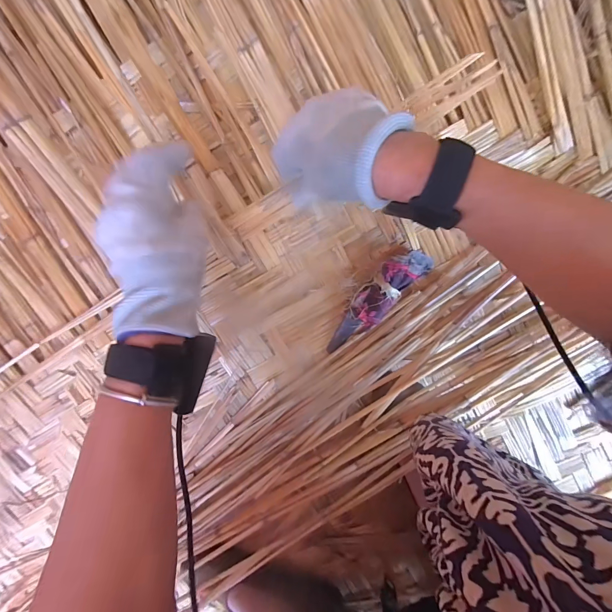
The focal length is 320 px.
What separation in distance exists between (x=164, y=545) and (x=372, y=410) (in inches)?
9.52

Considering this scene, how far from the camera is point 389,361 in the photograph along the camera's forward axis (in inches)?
14.84

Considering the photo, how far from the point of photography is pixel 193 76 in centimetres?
33.0

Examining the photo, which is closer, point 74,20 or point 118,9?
point 118,9

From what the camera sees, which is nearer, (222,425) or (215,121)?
(215,121)

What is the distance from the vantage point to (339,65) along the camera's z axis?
322mm

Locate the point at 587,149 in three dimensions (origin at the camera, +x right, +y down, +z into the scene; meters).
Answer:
(0.289, -0.161, 0.331)

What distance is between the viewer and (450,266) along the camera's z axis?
0.359m

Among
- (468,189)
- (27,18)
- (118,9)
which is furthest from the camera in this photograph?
(27,18)

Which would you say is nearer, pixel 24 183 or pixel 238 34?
pixel 238 34

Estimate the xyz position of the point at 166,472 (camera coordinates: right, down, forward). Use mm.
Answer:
(-96, 114, 222)

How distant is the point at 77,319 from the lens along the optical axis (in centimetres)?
36.5

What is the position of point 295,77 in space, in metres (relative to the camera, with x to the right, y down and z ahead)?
(-0.010, -0.233, 0.329)

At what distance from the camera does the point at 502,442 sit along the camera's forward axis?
0.411 m

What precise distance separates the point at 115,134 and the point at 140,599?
0.398 m

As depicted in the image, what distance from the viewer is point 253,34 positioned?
0.306 m

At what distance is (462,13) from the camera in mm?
309

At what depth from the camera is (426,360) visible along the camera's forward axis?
36.7cm

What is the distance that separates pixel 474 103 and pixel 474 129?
0.079ft

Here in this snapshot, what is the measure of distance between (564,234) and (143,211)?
26.7 cm

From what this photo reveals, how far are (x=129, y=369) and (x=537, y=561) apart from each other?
0.746ft

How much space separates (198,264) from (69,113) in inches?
10.17

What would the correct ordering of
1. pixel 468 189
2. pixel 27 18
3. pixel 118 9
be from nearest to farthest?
pixel 468 189 < pixel 118 9 < pixel 27 18
